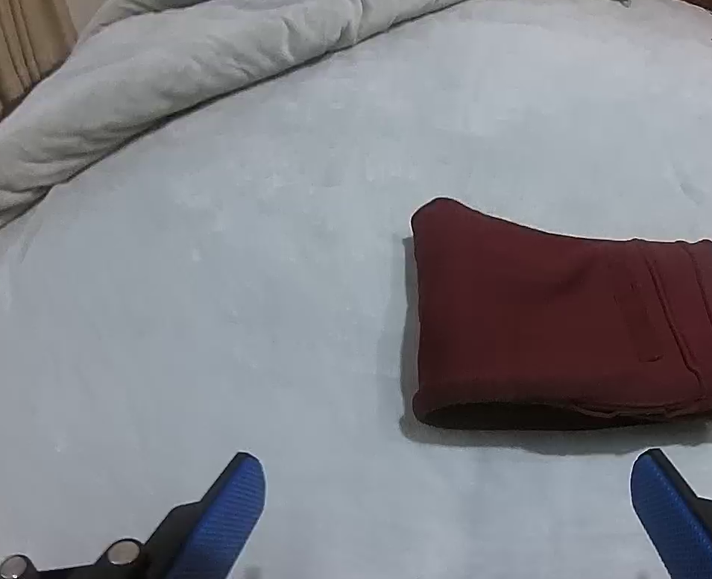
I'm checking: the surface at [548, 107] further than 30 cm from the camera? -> Yes
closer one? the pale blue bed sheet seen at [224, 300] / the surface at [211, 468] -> The surface at [211, 468]
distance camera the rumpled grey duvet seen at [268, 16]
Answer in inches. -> 23.4 in
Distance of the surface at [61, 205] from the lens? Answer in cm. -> 46.6 cm
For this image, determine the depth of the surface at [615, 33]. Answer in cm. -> 79.0 cm
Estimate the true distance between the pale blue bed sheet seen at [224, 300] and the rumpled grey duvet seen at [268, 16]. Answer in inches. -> 18.4 in
